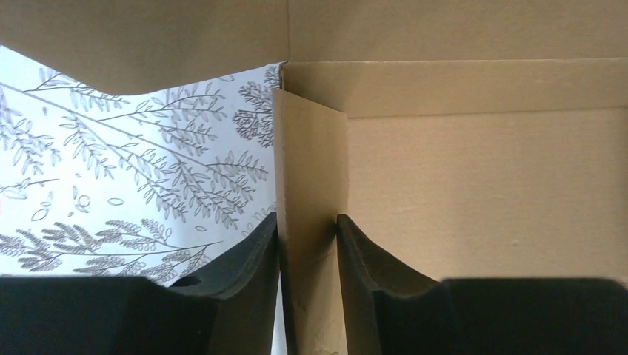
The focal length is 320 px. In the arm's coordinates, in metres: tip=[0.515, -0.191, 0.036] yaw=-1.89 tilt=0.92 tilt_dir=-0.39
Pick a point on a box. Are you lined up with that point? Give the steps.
Box: at (452, 99)
Spot straight below the gripper: (311, 221)
Error right in the image ≈ 0.074 m
Error up in the image ≈ 0.062 m
Image right, in the arm's axes = (cos(yaw), sin(yaw)) = (cos(-1.89), sin(-1.89)) = (-0.314, -0.949)
Image up, in the arm's axes = (-sin(yaw), cos(yaw)) = (0.949, -0.314)
Move = error right × image right + error up × image up = 0.074 × (-0.314, -0.949) + 0.062 × (0.949, -0.314) = (0.036, -0.090) m
New position = tip + move = (0.515, -0.191) + (0.036, -0.090) = (0.551, -0.281) m
Length of the move = √(0.036² + (-0.090)²) = 0.097 m
Lined up (within 0.02 m)? 0.097 ≥ 0.02, so no
